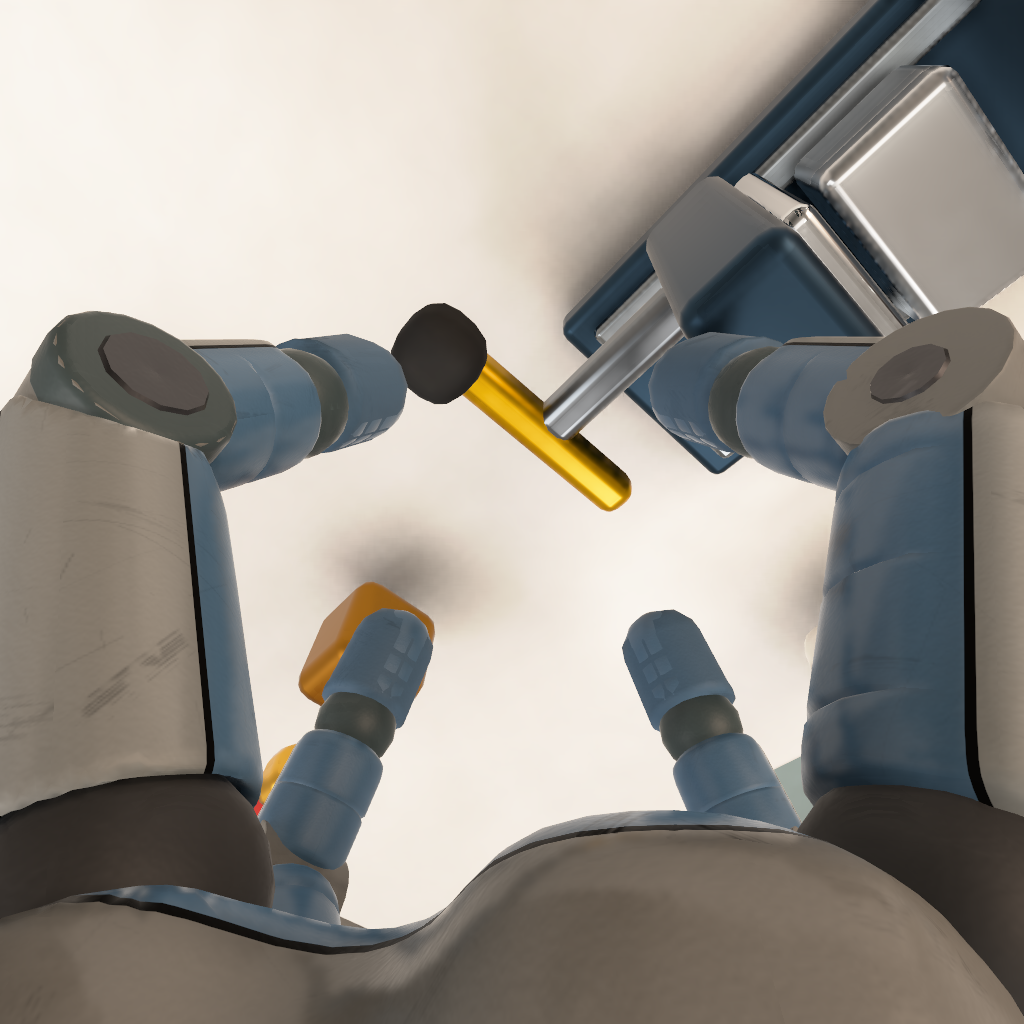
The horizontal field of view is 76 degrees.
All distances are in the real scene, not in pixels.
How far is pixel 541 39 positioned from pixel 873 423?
8.89 inches

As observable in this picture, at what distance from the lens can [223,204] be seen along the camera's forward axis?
0.892ft

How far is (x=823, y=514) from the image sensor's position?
33.6 cm

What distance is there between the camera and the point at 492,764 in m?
0.473

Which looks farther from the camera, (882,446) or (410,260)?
(410,260)

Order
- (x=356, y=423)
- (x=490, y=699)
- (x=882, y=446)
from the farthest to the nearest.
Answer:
1. (x=490, y=699)
2. (x=356, y=423)
3. (x=882, y=446)

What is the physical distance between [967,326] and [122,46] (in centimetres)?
30.0

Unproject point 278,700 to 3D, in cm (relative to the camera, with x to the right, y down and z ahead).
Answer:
(-16.0, 12.9, 44.9)

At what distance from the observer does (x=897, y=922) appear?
3.0 cm

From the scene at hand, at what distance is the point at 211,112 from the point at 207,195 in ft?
0.101

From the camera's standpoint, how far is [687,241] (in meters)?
0.170

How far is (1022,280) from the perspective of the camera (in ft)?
0.877

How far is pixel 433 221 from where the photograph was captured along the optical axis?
0.886 feet

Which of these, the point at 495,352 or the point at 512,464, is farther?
the point at 512,464

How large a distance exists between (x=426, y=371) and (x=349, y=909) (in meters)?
0.606

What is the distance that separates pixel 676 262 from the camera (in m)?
0.167

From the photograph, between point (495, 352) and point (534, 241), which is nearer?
point (534, 241)

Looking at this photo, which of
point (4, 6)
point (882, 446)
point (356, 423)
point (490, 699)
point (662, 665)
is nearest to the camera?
point (882, 446)

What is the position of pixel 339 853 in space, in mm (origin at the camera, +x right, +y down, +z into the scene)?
(-36, 71, 137)

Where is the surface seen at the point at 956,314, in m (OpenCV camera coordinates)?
(0.051, -0.023, 0.076)

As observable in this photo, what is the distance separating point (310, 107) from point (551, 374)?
14.2 centimetres

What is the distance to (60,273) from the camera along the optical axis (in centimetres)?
29.3

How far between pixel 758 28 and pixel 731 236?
5.41 inches
